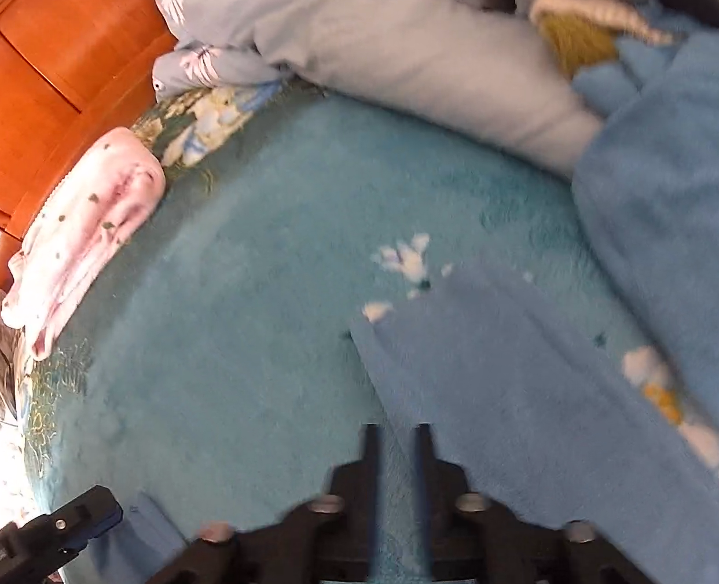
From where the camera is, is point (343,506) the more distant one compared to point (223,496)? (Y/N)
N.
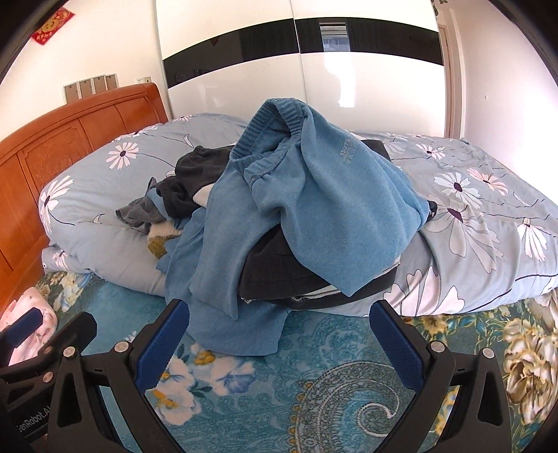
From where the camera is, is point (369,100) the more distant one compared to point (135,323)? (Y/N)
Y.
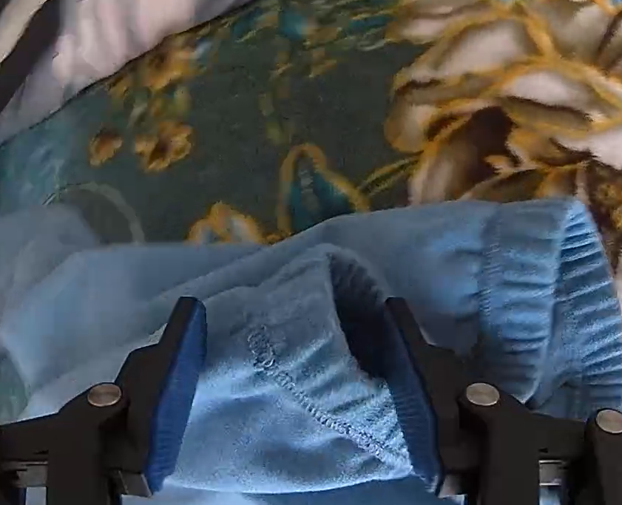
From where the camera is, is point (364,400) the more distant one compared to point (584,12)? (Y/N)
N.
